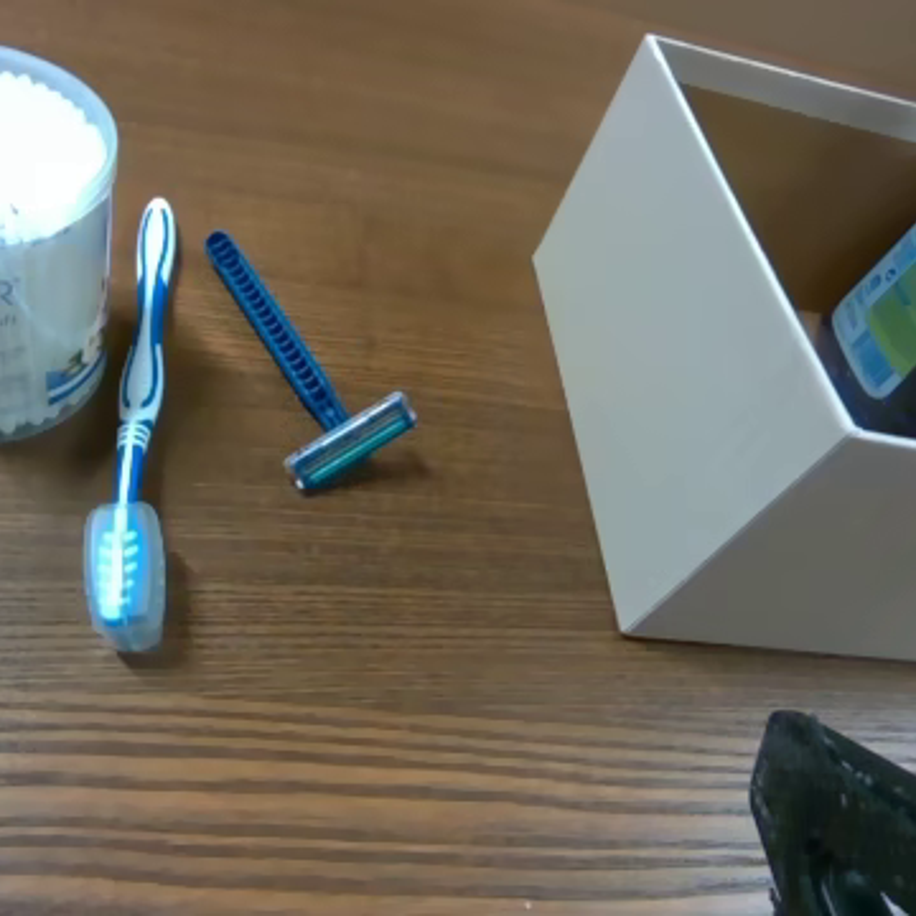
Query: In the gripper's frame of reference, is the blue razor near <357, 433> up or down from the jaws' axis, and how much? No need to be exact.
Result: Down 4 cm.
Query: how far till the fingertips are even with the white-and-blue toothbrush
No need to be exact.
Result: Roughly 11 cm.
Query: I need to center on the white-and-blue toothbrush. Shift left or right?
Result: Left.
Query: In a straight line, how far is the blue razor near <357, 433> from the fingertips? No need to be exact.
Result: Roughly 17 cm.
